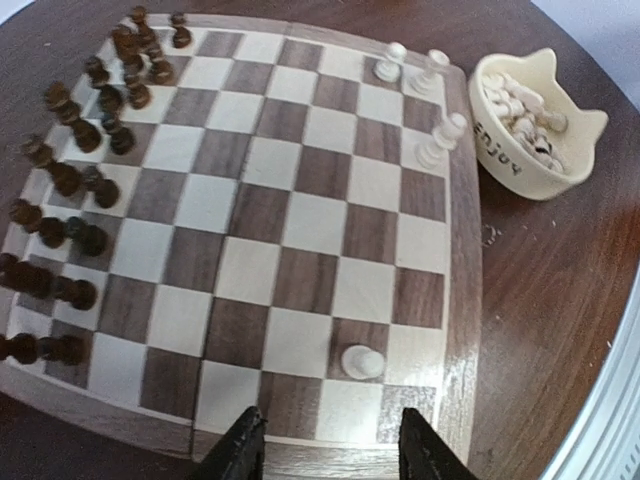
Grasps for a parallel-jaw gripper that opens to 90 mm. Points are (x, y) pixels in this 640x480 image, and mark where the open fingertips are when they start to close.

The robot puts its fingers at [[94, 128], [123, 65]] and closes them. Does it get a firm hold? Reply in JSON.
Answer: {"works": false, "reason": "blocked"}

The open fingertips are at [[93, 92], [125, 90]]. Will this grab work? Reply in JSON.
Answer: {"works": true}

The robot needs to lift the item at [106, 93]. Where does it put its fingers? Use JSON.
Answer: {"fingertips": [[89, 97], [127, 91]]}

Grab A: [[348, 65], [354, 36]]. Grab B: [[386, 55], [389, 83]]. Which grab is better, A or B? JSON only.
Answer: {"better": "B", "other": "misses"}

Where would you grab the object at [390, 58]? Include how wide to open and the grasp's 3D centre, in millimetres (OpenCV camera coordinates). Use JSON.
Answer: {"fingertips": [[385, 45], [392, 97]], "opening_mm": 55, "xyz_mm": [41, -124, 207]}

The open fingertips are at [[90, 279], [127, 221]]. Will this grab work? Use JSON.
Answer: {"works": false, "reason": "slips"}

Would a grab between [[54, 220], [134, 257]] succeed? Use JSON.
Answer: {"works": false, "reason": "blocked"}

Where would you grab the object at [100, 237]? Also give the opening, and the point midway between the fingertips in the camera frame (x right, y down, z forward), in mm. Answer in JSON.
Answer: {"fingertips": [[73, 267], [108, 209]], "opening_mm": 35, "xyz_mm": [-122, -6, 143]}

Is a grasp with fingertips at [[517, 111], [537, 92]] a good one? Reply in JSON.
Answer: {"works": true}

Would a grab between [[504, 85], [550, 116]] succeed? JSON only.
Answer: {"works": false, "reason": "slips"}

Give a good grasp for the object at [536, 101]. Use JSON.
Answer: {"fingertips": [[527, 83], [528, 116]]}

